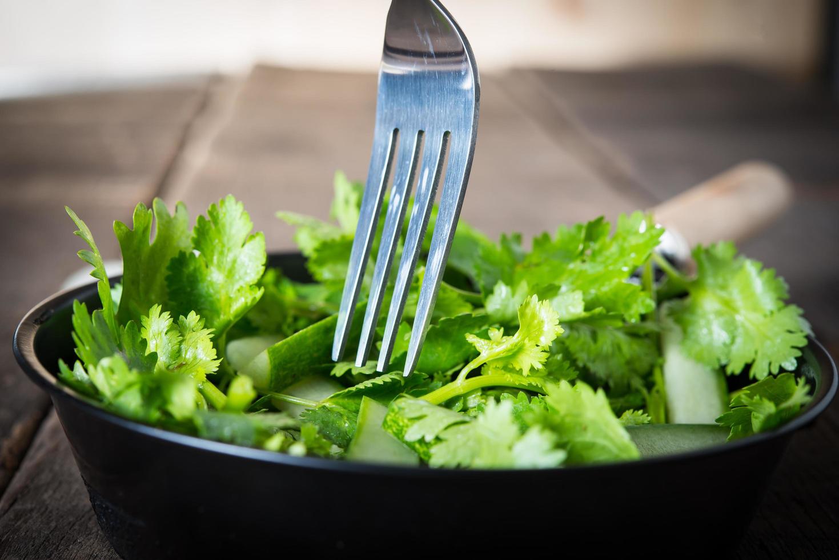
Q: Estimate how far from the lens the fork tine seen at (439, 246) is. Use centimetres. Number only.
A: 28.3
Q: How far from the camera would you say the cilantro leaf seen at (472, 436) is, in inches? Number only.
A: 9.6
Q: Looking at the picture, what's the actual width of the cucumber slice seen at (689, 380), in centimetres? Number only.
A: 1.5
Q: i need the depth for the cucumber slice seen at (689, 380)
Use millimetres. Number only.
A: 313
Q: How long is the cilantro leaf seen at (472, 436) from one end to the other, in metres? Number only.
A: 0.035
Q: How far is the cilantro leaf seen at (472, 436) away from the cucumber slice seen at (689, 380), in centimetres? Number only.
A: 9.1
